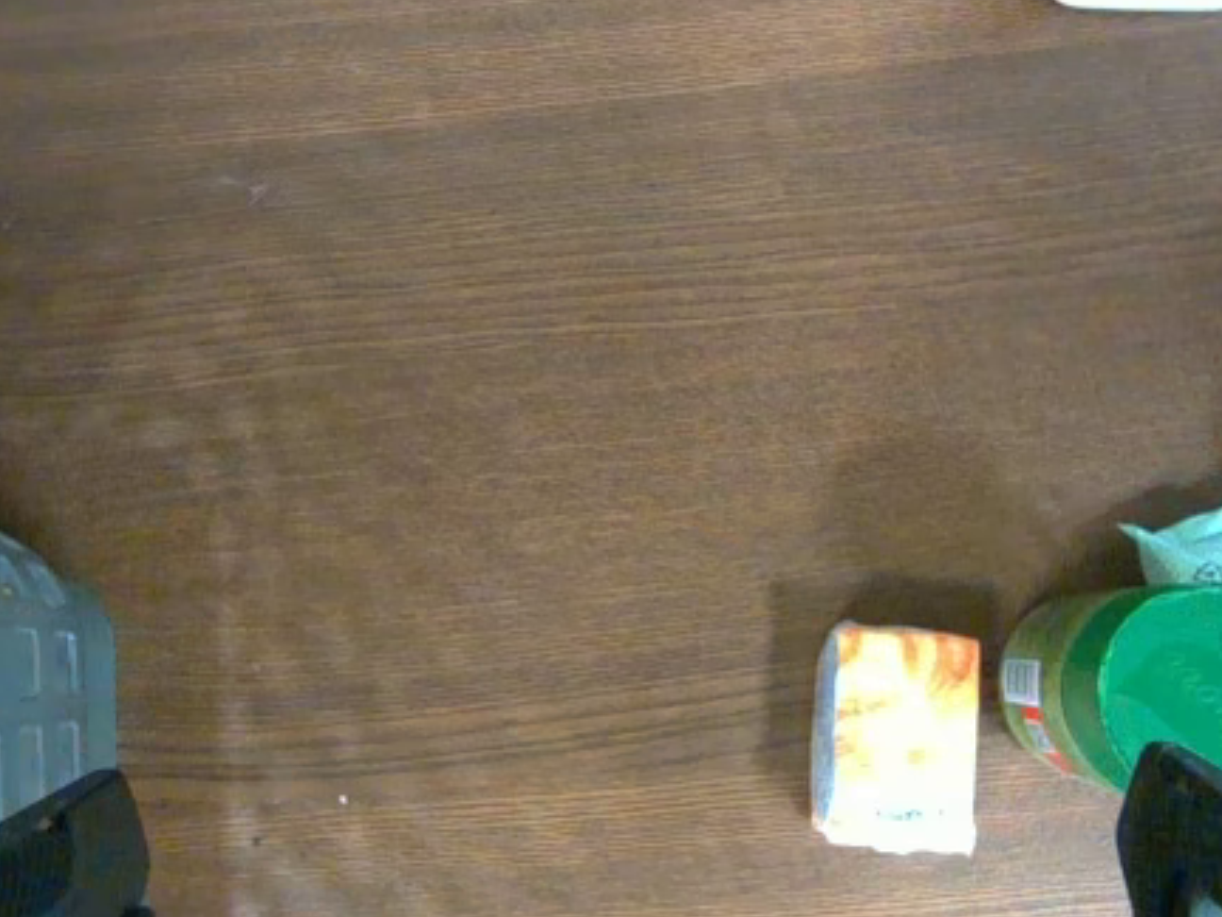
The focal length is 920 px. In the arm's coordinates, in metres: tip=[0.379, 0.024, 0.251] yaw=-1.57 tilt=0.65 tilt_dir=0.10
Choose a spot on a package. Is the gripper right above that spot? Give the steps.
Package: pixel (895, 745)
Going straight down, the gripper lands at: (660, 713)
Error right in the picture ≈ 0.081 m
Error up in the picture ≈ -0.009 m
Picture right, in the arm's axes = (cos(yaw), sin(yaw)) = (cos(-1.57), sin(-1.57)) = (0.001, -1.000)
Picture up, in the arm's axes = (-sin(yaw), cos(yaw)) = (1.000, 0.001)
Move = error right × picture right + error up × picture up = 0.081 × (0.001, -1.000) + (-0.009) × (1.000, 0.001) = (-0.009, -0.081) m
New position = tip + move = (0.379, 0.024) + (-0.009, -0.081) = (0.370, -0.057) m
Distance to move = √((-0.009)² + (-0.081)²) = 0.081 m
Lined up (within 0.02 m)? 0.081 ≥ 0.02, so no
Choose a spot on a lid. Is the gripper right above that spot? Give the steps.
Lid: pixel (1214, 689)
Going straight down, the gripper lands at: (660, 713)
Error right in the picture ≈ 0.161 m
Error up in the picture ≈ 0.012 m
Picture right, in the arm's axes = (cos(yaw), sin(yaw)) = (cos(-1.57), sin(-1.57)) = (0.001, -1.000)
Picture up, in the arm's axes = (-sin(yaw), cos(yaw)) = (1.000, 0.001)
Move = error right × picture right + error up × picture up = 0.161 × (0.001, -1.000) + 0.012 × (1.000, 0.001) = (0.012, -0.161) m
New position = tip + move = (0.379, 0.024) + (0.012, -0.161) = (0.391, -0.137) m
Distance to move = √(0.012² + (-0.161)²) = 0.161 m
Lined up (within 0.02 m)? 0.161 ≥ 0.02, so no
